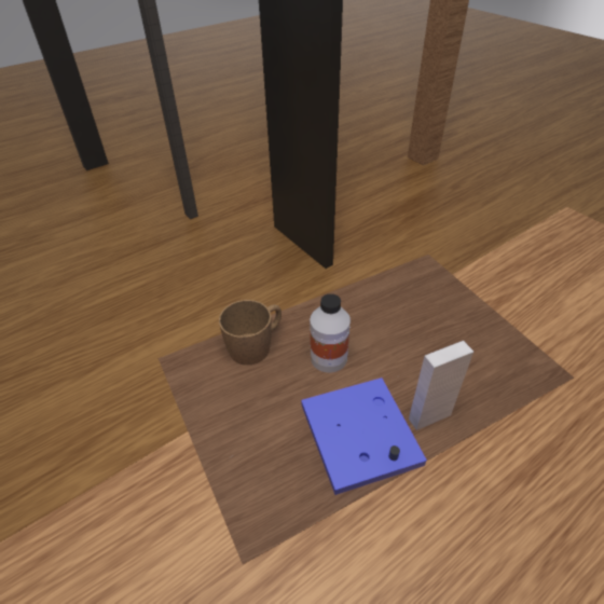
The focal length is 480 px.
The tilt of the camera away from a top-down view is 46 degrees.
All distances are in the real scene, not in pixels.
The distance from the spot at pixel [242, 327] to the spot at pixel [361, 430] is 27 centimetres.
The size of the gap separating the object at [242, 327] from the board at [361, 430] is 11 centimetres.
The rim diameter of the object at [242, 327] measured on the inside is 8 centimetres.
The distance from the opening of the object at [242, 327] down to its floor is 7 centimetres.
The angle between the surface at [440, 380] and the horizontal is 90 degrees.
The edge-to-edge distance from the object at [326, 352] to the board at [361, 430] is 4 centimetres.
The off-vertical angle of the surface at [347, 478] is 89 degrees.
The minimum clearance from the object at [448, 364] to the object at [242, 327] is 24 centimetres.
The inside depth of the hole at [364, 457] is 1 centimetre.
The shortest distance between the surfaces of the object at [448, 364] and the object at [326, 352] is 13 centimetres.
